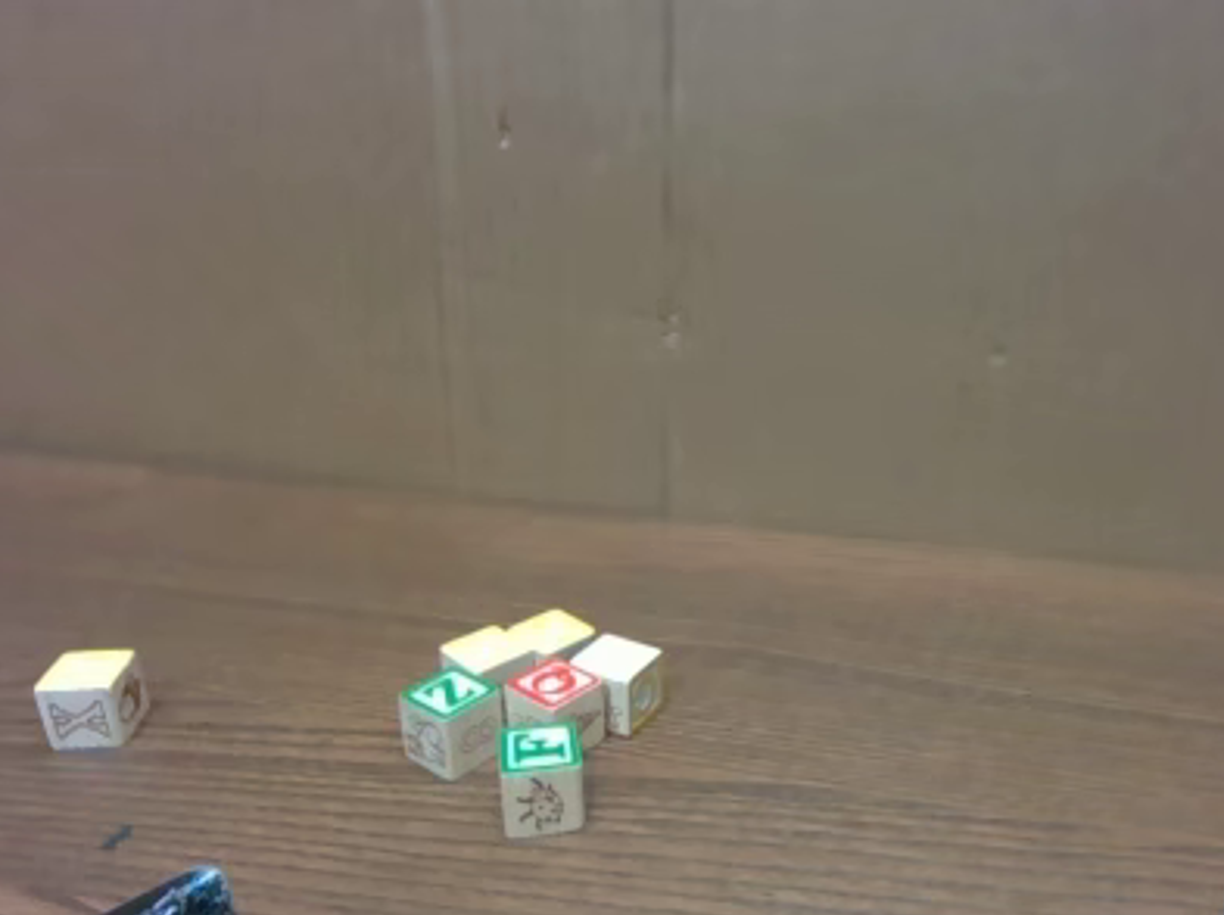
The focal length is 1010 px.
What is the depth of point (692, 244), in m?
0.579
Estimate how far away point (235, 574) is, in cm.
57.4
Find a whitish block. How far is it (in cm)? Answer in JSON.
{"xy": [453, 704], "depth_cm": 40.5}
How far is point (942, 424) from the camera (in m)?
0.589
